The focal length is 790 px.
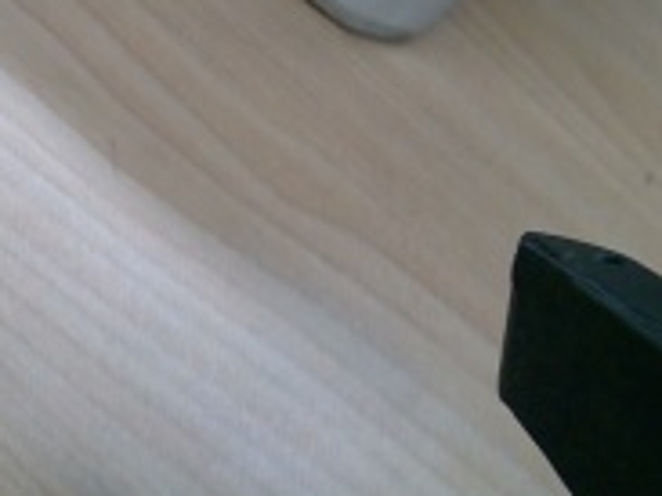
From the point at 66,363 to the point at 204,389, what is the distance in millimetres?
29

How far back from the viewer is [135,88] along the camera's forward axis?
18.0cm

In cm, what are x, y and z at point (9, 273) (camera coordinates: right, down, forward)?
(-6.4, 0.5, 14.9)

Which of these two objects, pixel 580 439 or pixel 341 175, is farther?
pixel 341 175

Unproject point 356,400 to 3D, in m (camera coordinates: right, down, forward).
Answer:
(0.005, 0.033, 0.175)

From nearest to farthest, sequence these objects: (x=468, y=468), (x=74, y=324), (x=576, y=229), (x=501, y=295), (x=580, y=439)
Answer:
1. (x=580, y=439)
2. (x=74, y=324)
3. (x=468, y=468)
4. (x=501, y=295)
5. (x=576, y=229)

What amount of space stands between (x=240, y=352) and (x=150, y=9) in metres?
0.090

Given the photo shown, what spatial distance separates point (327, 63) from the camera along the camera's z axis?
0.211m

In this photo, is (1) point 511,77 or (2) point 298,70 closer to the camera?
(2) point 298,70

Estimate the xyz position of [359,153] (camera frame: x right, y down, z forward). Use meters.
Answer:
(0.006, -0.024, 0.204)

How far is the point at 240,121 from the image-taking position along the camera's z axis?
0.191 meters

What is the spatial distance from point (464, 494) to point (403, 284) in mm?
48

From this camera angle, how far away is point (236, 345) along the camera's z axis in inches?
6.56

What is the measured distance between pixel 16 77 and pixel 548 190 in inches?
5.61

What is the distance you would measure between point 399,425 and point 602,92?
5.20 inches

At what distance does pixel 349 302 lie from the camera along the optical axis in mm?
184

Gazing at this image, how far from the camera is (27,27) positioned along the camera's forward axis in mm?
174

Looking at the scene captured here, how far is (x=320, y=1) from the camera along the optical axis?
0.216 meters

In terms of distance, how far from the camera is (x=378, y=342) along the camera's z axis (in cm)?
18.4

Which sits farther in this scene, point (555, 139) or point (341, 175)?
point (555, 139)

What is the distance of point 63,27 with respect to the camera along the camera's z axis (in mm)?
178

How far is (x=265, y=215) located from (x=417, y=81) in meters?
0.067

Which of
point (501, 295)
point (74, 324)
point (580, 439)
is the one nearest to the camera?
point (580, 439)
